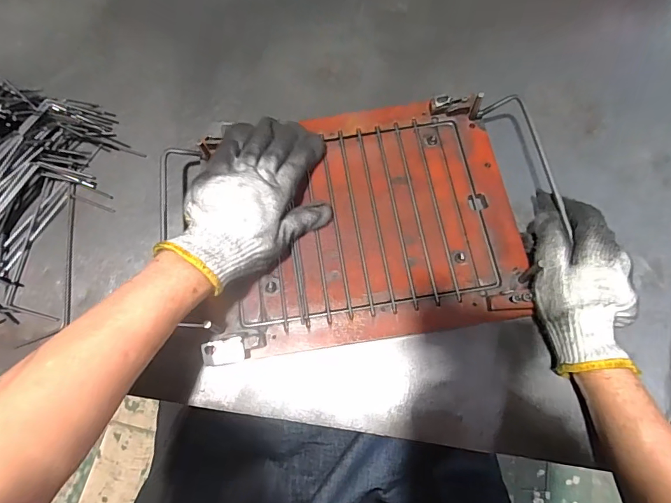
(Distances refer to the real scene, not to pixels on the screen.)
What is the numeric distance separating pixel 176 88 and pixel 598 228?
466 millimetres

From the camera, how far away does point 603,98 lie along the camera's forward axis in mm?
462

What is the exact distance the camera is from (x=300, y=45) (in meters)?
0.50

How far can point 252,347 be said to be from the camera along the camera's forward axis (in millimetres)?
361

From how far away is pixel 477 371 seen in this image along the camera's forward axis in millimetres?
370

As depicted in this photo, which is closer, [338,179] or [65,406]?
[65,406]

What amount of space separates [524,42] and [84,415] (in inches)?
22.63

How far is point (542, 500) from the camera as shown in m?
0.92

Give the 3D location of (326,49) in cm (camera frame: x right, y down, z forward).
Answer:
(-1.1, -24.7, 50.1)

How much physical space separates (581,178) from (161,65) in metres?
0.50

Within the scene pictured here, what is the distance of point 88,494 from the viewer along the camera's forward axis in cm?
98.2

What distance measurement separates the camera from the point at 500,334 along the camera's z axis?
1.228 ft

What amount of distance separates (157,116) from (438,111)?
31.8cm

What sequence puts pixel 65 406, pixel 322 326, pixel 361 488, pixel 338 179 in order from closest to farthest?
pixel 65 406 < pixel 322 326 < pixel 338 179 < pixel 361 488

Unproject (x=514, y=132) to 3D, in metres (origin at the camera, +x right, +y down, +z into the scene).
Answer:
(0.195, -0.130, 0.448)

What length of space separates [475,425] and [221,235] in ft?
0.89

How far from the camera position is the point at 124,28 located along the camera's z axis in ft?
1.75

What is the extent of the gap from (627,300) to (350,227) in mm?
240

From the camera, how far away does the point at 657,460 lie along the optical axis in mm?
274

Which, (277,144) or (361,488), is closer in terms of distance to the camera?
(277,144)

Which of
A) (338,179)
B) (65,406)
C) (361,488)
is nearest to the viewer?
(65,406)

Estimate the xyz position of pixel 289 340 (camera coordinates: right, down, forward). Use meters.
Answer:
(-0.041, 0.081, 0.373)

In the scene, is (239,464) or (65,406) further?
(239,464)
